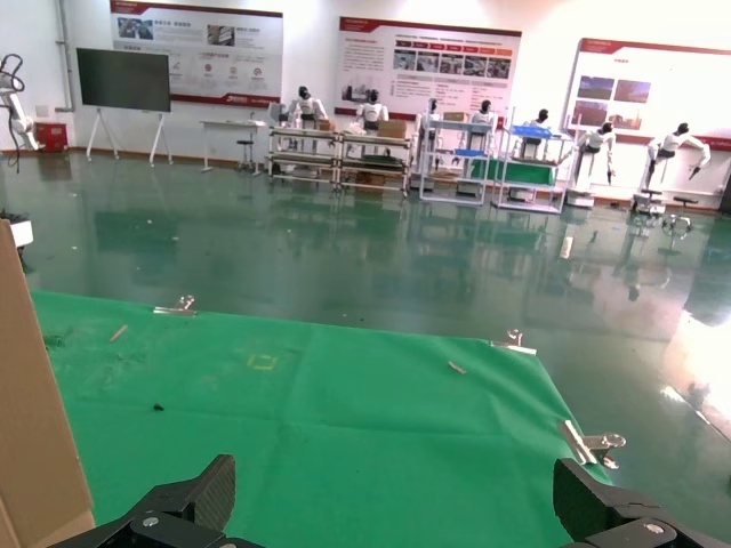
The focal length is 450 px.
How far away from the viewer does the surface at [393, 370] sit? 65.6 centimeters or so.
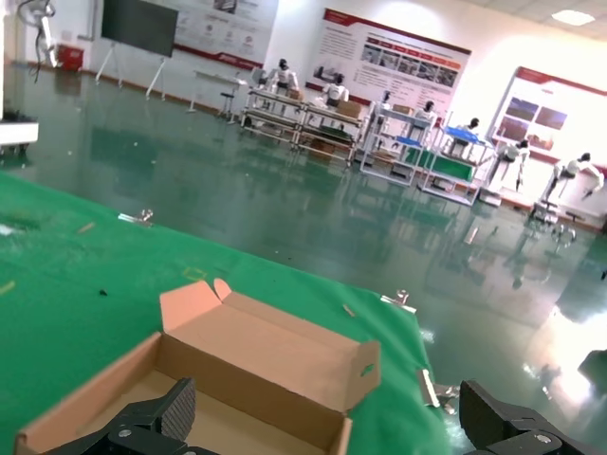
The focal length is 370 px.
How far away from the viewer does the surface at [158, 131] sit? 483.2 centimeters or so.
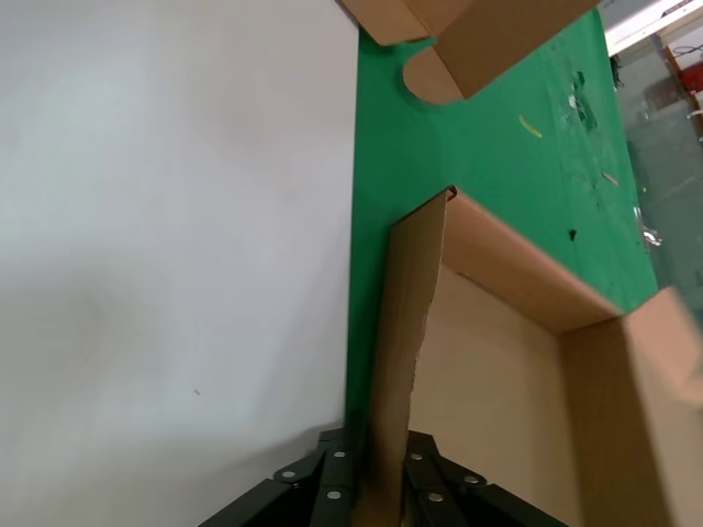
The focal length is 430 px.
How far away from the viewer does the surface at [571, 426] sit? 28.5 centimeters or so.
